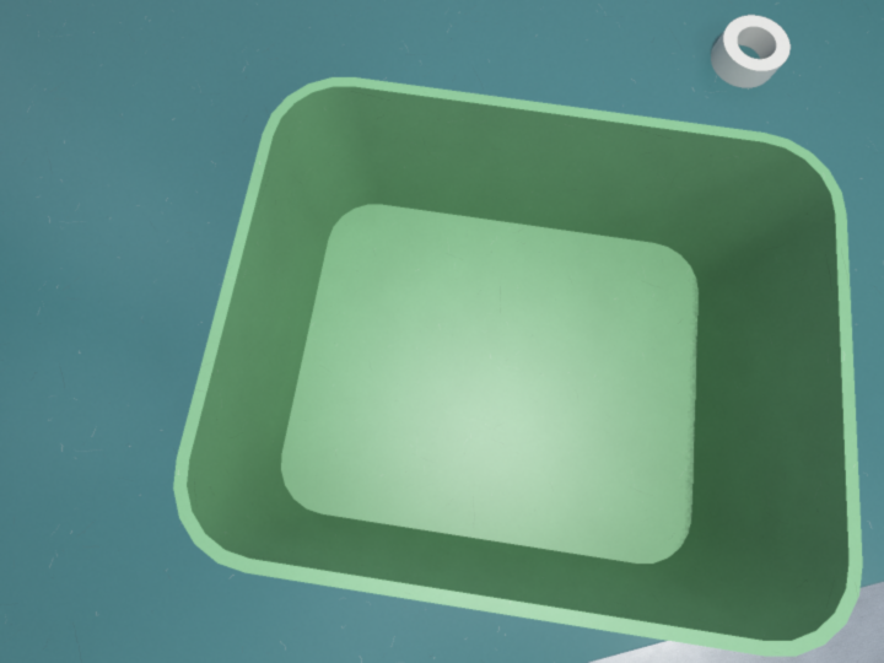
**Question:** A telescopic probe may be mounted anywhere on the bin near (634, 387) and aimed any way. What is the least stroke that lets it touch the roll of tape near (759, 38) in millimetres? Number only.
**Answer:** 159

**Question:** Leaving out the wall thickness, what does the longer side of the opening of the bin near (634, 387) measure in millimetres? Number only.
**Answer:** 278

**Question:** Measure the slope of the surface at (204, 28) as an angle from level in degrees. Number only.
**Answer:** 0

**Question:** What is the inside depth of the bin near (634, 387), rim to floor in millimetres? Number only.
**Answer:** 126

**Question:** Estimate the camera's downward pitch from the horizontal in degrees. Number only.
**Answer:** 77

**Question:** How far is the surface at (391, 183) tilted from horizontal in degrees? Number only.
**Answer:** 90

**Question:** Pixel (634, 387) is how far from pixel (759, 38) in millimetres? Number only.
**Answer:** 318

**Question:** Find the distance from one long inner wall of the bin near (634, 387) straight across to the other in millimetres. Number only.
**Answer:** 226

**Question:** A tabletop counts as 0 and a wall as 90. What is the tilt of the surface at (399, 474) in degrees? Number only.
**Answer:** 0

